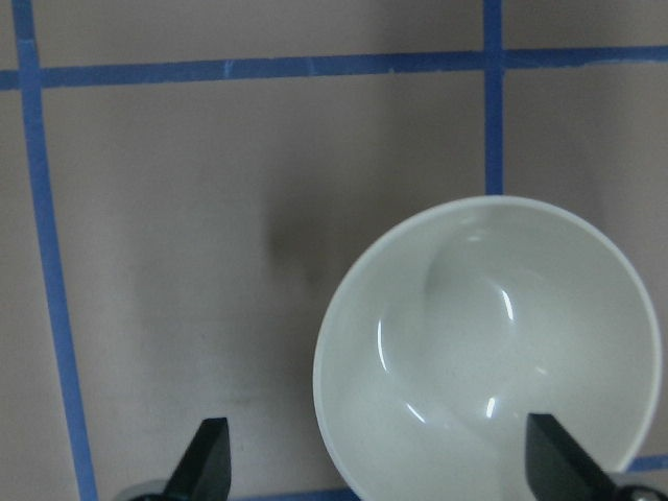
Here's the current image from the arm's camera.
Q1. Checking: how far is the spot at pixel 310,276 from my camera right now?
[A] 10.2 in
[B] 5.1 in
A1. [A]

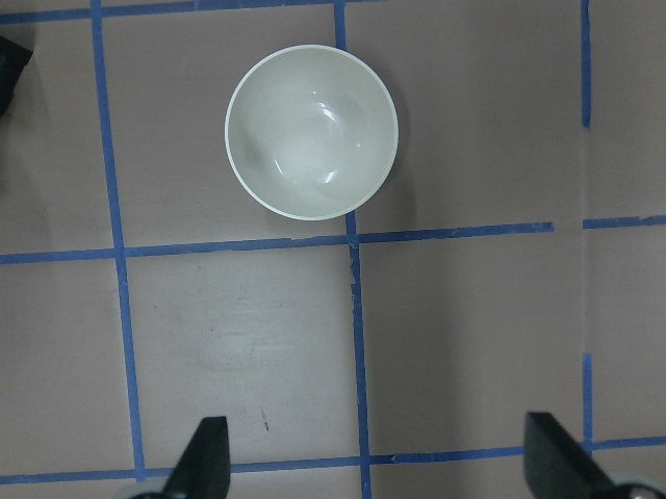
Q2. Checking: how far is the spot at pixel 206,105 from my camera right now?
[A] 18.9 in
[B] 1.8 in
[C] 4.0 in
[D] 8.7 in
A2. [A]

